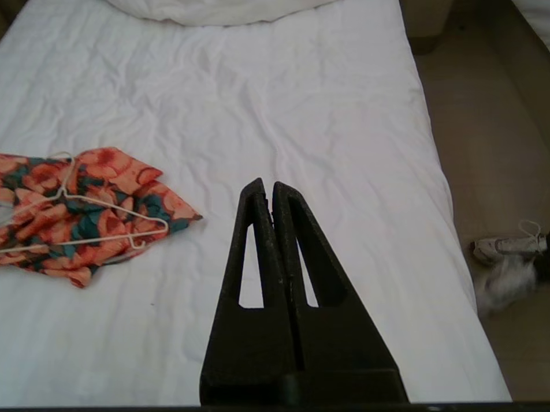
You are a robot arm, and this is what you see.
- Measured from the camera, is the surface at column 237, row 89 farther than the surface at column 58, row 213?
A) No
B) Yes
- B
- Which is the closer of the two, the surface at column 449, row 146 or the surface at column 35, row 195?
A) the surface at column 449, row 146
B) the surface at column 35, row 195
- B
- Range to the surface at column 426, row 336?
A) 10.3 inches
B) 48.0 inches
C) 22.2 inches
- C
